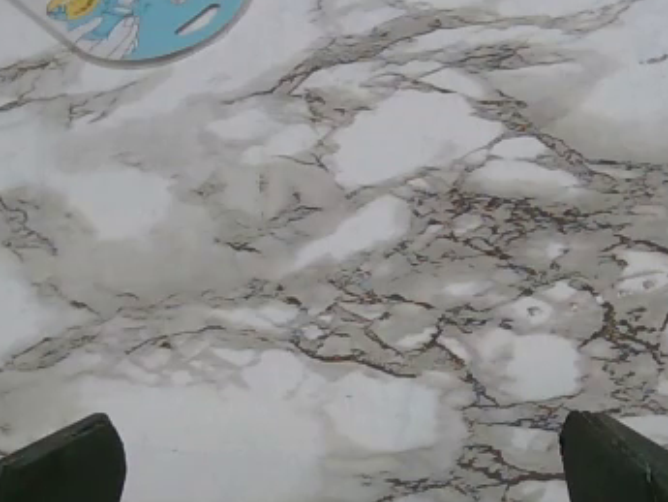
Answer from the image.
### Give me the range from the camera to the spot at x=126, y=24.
~32.9 cm.

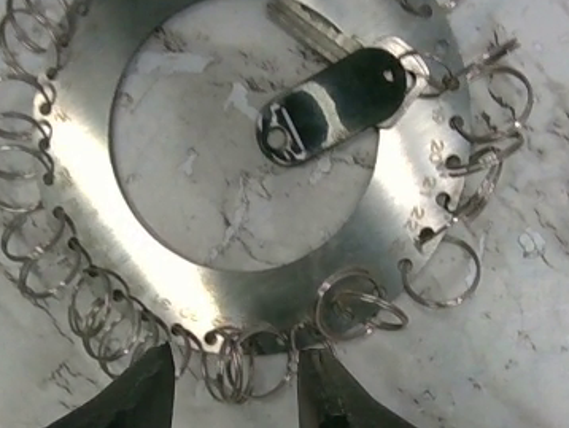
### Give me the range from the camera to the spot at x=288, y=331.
~19.7 cm.

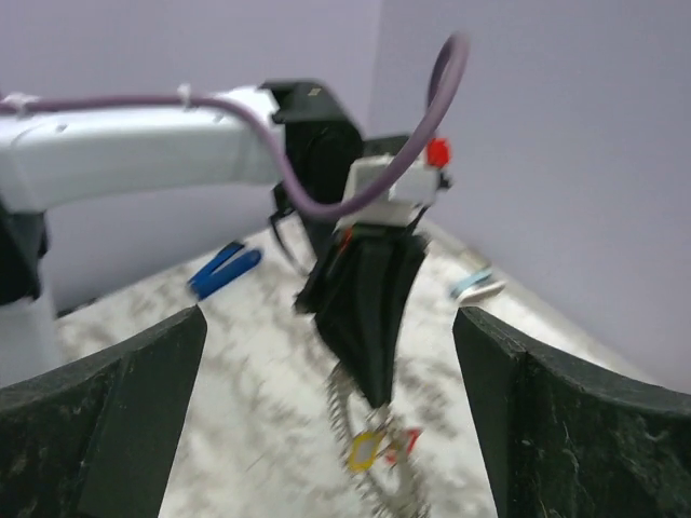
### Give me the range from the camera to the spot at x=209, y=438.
~57.6 cm.

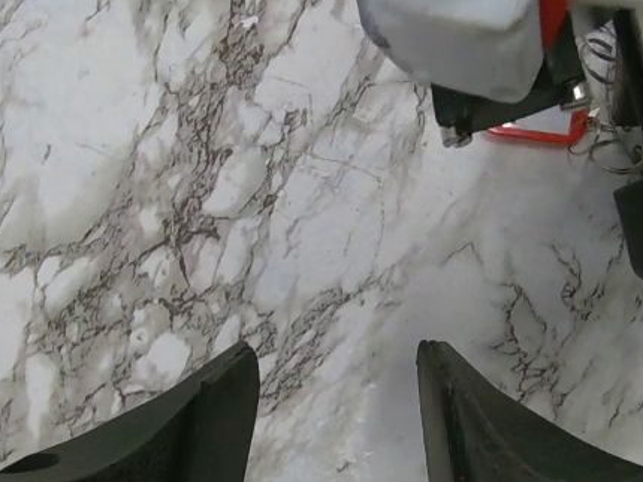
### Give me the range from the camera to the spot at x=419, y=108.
~27.8 cm.

